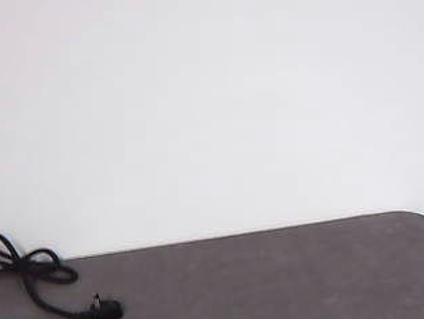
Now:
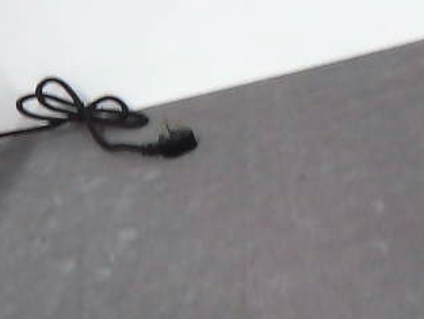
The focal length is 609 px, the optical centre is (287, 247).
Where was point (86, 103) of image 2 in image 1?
[21, 256]
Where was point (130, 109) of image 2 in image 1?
[61, 261]
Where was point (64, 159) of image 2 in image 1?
[0, 313]
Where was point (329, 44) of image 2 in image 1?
[236, 221]
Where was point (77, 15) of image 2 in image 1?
[24, 187]
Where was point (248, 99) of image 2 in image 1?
[166, 266]
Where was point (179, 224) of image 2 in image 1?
out of view
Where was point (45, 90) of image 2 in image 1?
out of view
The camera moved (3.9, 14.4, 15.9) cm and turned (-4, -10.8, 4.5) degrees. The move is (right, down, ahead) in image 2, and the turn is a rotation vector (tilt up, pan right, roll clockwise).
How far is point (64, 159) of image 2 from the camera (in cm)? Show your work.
Same point in image 1: (0, 313)
Lens distortion: small
Corrected for the turn = (0, 313) rotated by (4, 10.8, -4.5) degrees = (135, 284)
Disparity in y = 284 - 159 = 125 px
Pixels from centre = 284 - 247 = 37 px
Depth = (focal length · move down - pixels from centre · move ahead) / disparity = (609 · 14.4 - 37 · 15.9) / 125 = (8769.6 - 588.3) / 125 = 8181.3 / 125 = 65.5 cm
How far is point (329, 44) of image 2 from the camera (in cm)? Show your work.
Same point in image 1: (236, 221)
Lens distortion: small
Corrected for the turn = (236, 221) rotated by (4, 10.8, -4.5) degrees = (348, 178)
Disparity in y = 178 - 44 = 134 px
Pixels from centre = 178 - 247 = -69 px
Depth = (focal length · move down - pixels from centre · move ahead) / disparity = (609 · 14.4 - (-69) · 15.9) / 134 = (8769.6 - (-1097.1)) / 134 = 9866.7 / 134 = 73.6 cm
